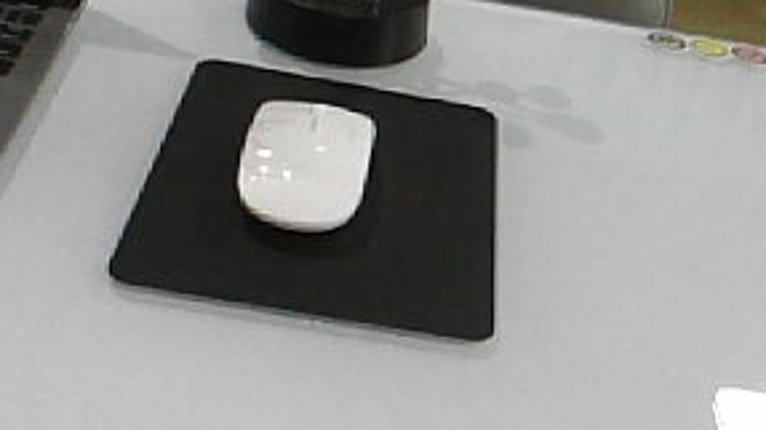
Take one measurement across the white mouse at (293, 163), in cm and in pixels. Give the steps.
Physical size ≈ 5.8 cm
Opposite edges: (241, 153), (367, 178)
Size in pixels = √((367 − 241)² + (178 − 153)²) = 128 px
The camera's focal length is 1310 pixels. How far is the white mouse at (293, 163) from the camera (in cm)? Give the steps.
Depth = focal length × physical size ÷ size in pixels = 1310 × 5.8 ÷ 128 = 59.4 cm
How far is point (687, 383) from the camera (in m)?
0.557
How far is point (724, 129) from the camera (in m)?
0.760
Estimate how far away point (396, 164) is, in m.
0.656
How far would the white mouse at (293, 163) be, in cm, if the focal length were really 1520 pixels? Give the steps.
Depth = focal length × physical size ÷ size in pixels = 1520 × 5.8 ÷ 128 = 68.9 cm
